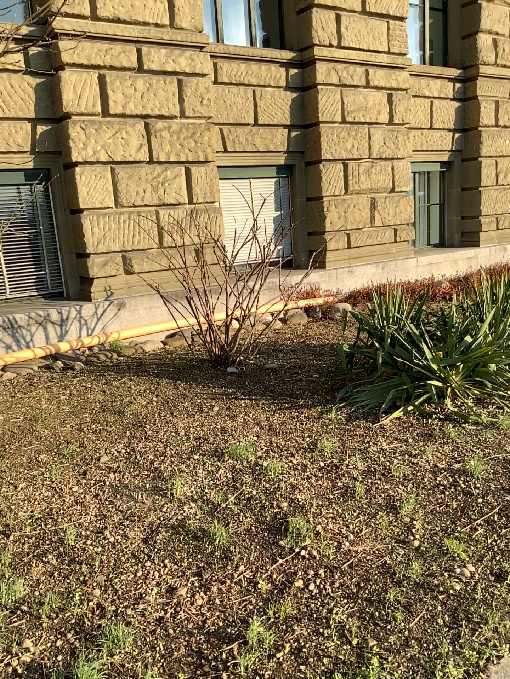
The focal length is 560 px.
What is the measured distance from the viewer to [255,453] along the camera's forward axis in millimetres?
3404

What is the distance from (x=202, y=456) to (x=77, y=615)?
1.37 metres

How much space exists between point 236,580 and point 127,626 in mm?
460

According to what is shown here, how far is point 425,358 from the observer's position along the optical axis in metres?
4.18

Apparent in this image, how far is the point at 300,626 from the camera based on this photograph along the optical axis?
2.02m

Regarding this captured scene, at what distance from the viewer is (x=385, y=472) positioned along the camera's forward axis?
3107 millimetres

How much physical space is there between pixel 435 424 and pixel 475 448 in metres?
0.37

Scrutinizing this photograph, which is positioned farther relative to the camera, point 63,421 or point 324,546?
point 63,421

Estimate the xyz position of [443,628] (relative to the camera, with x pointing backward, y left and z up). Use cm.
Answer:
(-198, -67, -104)

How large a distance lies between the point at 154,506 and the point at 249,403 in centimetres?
150

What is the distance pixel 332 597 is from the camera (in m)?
2.17

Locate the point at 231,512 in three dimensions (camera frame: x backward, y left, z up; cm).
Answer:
(-278, 11, -89)

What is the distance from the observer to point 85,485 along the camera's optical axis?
10.1 feet

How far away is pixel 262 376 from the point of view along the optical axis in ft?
15.8

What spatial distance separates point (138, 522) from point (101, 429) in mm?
1226

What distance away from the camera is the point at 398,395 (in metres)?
4.08

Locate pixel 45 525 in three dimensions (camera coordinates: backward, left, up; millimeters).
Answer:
(-2701, 1001, -927)

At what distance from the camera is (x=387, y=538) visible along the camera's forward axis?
8.27ft

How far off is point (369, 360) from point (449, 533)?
206cm
